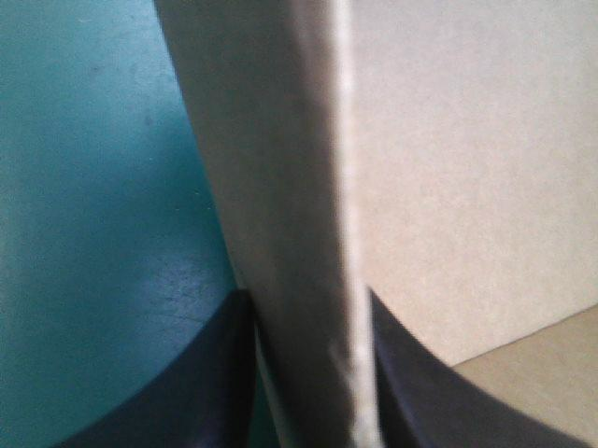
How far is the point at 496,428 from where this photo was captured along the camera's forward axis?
6.0 centimetres

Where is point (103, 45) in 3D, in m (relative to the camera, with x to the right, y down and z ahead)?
(-0.094, -0.077, 0.229)

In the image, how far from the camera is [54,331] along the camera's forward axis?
0.788 feet

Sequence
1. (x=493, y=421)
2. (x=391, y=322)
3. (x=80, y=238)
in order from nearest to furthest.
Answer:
(x=493, y=421)
(x=391, y=322)
(x=80, y=238)

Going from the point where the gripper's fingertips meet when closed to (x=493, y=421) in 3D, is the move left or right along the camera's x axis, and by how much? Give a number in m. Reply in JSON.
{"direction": "right", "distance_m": 0.025}

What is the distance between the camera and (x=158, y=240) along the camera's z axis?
9.80 inches

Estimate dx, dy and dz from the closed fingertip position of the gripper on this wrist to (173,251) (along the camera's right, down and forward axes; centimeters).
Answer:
(-6.8, -0.4, 13.2)

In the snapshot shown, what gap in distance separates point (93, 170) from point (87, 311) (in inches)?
2.92

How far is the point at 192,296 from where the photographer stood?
25.8 centimetres

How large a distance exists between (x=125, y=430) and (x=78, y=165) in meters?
0.20

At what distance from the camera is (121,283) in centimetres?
24.6

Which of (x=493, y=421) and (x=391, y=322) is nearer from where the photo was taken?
(x=493, y=421)

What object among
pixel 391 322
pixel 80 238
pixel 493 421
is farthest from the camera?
pixel 80 238

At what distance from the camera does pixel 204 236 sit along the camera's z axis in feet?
0.84

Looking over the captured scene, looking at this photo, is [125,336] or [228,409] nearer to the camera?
[228,409]

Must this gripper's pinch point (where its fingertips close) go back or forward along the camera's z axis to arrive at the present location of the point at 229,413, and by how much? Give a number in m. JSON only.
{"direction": "back", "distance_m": 0.039}

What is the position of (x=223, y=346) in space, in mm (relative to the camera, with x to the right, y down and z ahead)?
(-14, 28, 88)

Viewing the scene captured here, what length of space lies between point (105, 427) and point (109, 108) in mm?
198

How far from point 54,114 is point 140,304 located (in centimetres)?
10.7

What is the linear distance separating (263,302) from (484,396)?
0.05 m

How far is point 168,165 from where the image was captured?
0.804 feet

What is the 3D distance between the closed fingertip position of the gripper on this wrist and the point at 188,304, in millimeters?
153

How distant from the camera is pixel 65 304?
24.0 centimetres

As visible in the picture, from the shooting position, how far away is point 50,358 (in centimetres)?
24.1

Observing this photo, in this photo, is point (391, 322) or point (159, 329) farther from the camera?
point (159, 329)

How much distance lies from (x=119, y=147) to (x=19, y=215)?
0.06m

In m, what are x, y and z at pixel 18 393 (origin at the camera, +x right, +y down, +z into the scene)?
(-0.142, 0.099, 0.239)
